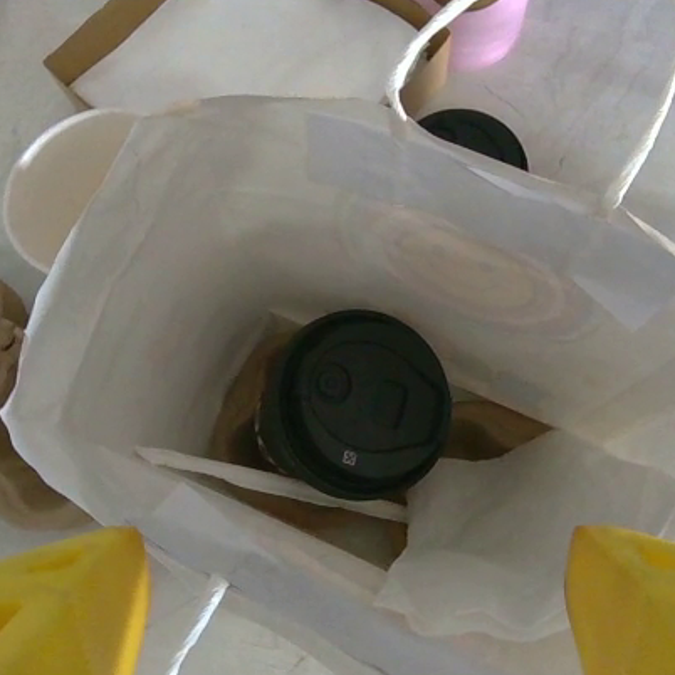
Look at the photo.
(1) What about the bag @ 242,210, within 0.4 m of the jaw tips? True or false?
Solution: true
